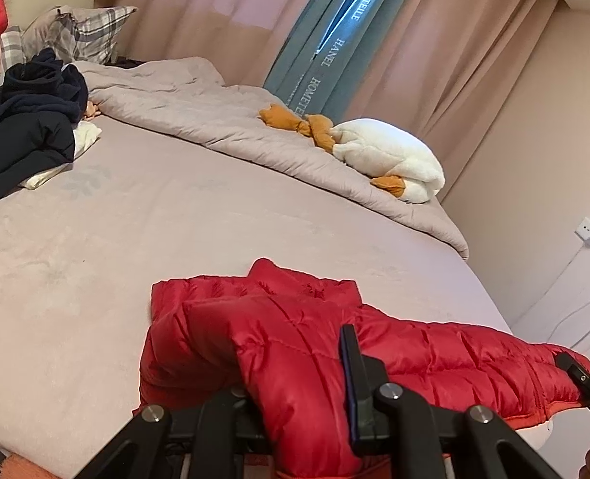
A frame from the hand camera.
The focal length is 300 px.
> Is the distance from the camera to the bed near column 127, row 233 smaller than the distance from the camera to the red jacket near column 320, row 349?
No.
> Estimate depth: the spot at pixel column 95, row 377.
23.4 cm.
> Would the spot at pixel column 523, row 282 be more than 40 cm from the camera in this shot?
Yes.
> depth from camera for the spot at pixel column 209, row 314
9.8 cm.
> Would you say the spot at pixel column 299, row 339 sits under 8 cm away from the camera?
No.
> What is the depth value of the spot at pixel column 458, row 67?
127.8 cm.
